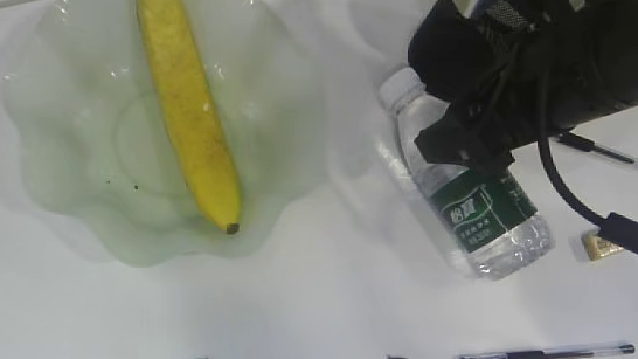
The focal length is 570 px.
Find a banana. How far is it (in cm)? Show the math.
Pixel: (189, 104)
Opposite edges: (163, 117), (213, 101)
Span in the image = √((213 - 163)² + (117 - 101)²) = 52 px
Actual span ≈ 3.8 cm
Depth = focal length × actual span / span in the image = 570 × 3.8 / 52 = 41.7 cm
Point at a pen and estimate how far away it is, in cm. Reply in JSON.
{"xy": [545, 357], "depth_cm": 45.5}
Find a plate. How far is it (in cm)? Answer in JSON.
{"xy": [66, 151], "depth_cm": 40.1}
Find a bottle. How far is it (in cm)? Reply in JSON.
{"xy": [476, 204], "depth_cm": 42.3}
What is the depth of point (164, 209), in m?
0.42
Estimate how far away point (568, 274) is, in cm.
48.2
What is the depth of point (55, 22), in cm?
39.3
